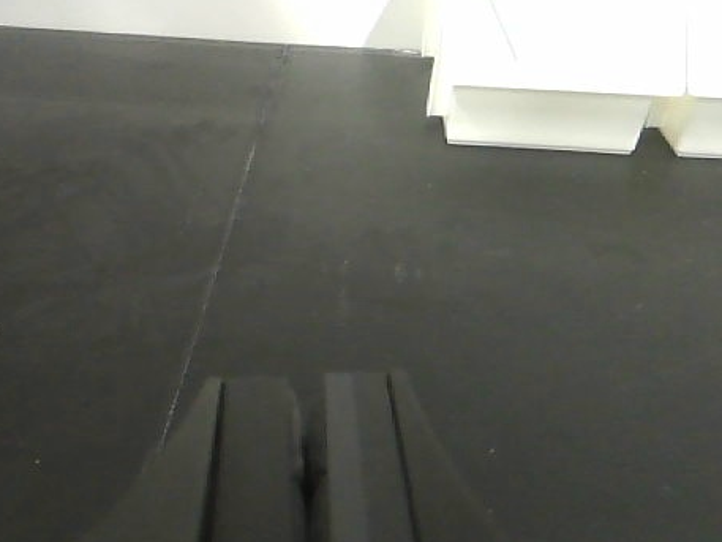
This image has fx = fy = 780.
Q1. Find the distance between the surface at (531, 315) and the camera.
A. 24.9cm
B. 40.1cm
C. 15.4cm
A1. B

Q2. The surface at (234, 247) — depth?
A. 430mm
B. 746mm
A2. A

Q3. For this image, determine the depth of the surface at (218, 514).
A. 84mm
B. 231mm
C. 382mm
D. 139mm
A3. A

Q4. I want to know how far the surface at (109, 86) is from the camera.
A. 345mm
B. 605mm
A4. B

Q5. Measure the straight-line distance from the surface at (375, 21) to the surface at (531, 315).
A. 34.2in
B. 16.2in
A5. B

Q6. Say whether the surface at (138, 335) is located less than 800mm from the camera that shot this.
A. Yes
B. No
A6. A

